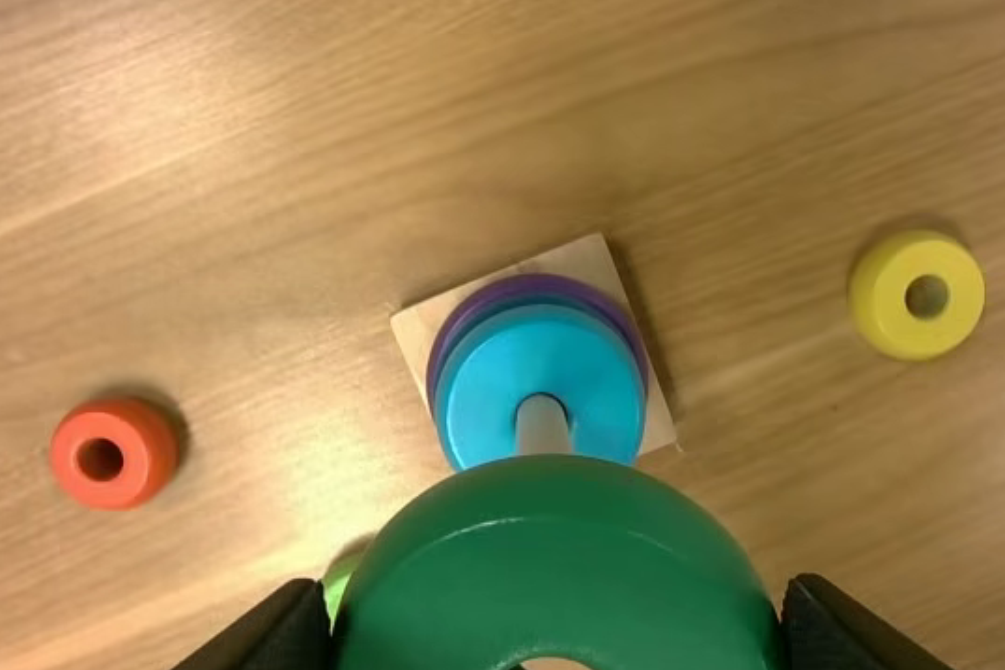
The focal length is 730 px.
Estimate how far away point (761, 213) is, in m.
0.284
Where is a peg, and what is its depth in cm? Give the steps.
Pixel: (542, 424)
Edges: (516, 424), (566, 424)
Apparent size = 566 − 516 = 50 px
Physical size ≈ 1.4 cm
Distance from the camera = focal length × physical size ÷ apparent size = 730 × 1.4 ÷ 50 = 20.4 cm
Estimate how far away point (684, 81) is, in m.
0.275
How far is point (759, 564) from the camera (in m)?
0.308
